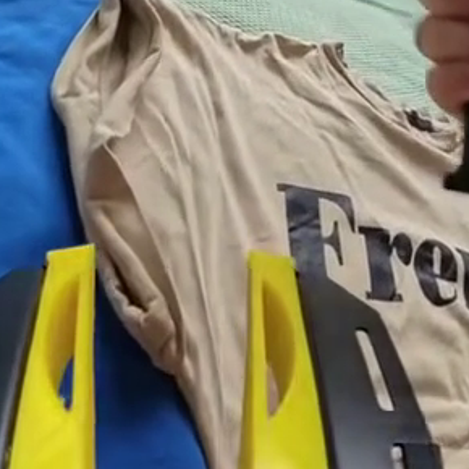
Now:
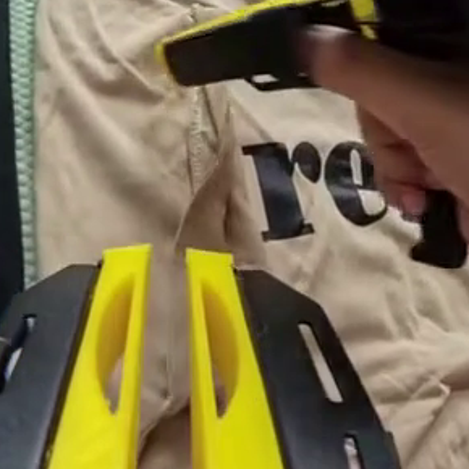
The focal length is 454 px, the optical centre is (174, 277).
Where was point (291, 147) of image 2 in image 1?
[392, 235]
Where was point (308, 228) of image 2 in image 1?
[398, 297]
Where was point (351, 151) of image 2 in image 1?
[434, 247]
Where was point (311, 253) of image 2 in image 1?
[398, 316]
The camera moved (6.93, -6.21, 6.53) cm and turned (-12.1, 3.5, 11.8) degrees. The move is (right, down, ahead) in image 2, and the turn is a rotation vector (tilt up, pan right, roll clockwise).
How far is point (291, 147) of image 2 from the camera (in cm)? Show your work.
Match in image 1: (392, 235)
Lens distortion: too large to triangulate
Depth by eye ~ 29.8 cm
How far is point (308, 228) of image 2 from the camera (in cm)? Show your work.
Match in image 1: (398, 297)
Lens distortion: too large to triangulate
Depth by eye ~ 28.7 cm
